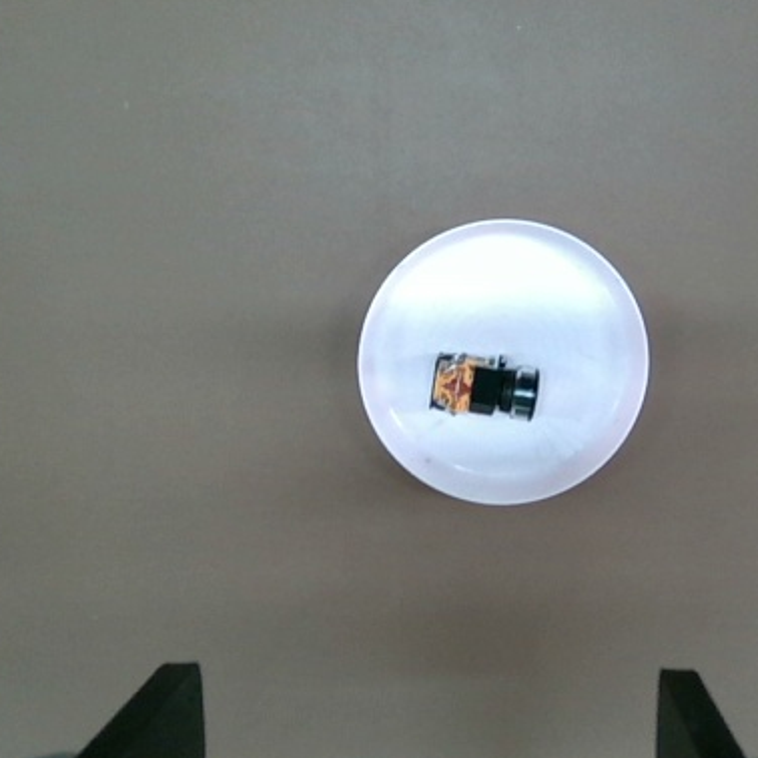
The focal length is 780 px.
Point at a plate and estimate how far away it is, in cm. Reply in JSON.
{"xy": [516, 293], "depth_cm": 50.1}
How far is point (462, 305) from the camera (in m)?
0.502
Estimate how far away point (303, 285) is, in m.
0.500
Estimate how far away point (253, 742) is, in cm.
57.7
